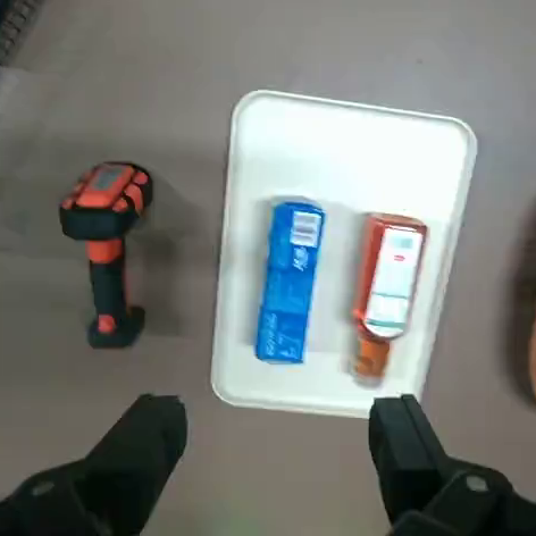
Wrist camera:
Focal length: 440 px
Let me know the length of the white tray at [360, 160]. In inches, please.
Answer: 15.0 in
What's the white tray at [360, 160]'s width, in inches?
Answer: 10.6 in
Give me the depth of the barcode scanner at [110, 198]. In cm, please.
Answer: 41.5 cm
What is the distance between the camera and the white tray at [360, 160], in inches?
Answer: 19.1 in
